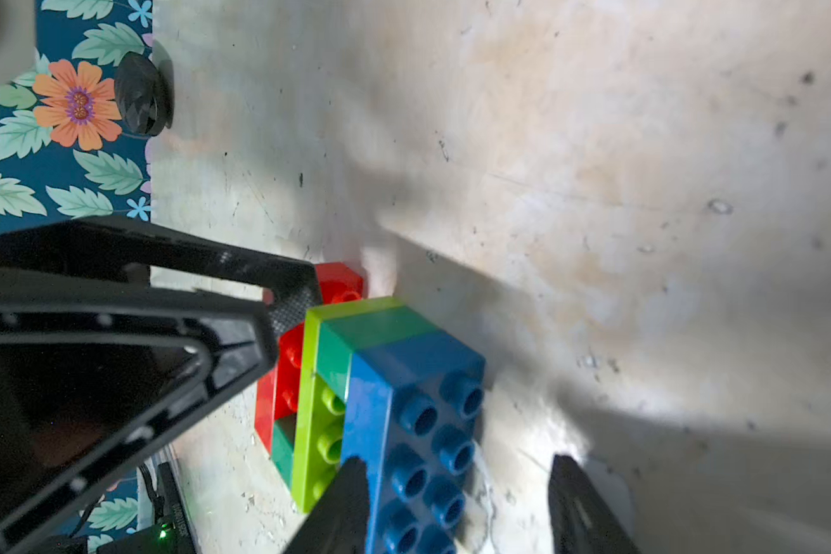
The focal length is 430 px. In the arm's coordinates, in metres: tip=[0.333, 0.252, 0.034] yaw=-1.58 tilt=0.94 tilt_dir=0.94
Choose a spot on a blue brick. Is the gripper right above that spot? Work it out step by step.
Blue brick: at (410, 457)
Where the gripper would land: (517, 446)
Error right in the image ≈ -0.014 m
Error up in the image ≈ 0.000 m
Image right, in the arm's axes = (cos(yaw), sin(yaw)) = (cos(-1.58), sin(-1.58)) = (-0.009, -1.000)
Image up, in the arm's axes = (-sin(yaw), cos(yaw)) = (1.000, -0.009)
Move = error right × image right + error up × image up = -0.014 × (-0.009, -1.000) + 0.000 × (1.000, -0.009) = (0.000, 0.014) m
Target = tip + move = (0.333, 0.252) + (0.000, 0.014) = (0.333, 0.266) m
Distance to move = √(0.000² + 0.014²) = 0.014 m
Lined up (within 0.02 m)? 0.014 < 0.02, so yes
